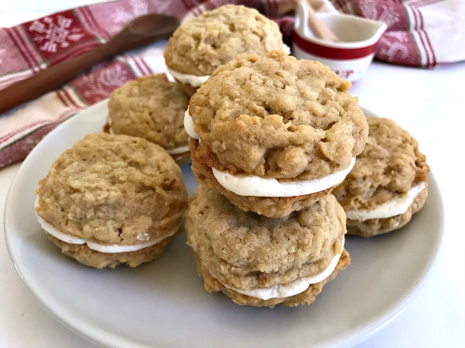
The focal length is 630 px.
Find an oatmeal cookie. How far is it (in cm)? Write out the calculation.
Location: (278, 119)
Endpoints: (189, 107), (367, 129)
Size in the image = √((367 − 189)² + (129 − 107)²) = 179 px
Actual size ≈ 6.8 cm
Distance from the camera = focal length × actual size / size in the image = 630 × 6.8 / 179 = 23.9 cm
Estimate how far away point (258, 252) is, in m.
0.25
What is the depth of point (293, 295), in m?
0.26
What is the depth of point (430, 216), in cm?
29.7
